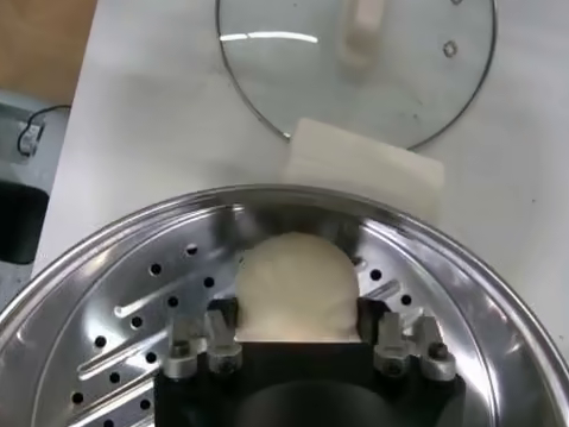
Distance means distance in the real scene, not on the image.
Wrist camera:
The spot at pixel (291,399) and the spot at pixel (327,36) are 357 mm apart.
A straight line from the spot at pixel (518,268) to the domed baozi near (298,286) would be 284 mm long.
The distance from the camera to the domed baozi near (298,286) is 224 mm.
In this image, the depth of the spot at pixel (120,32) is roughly 391 mm.
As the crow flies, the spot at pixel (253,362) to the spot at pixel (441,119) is 329 mm.
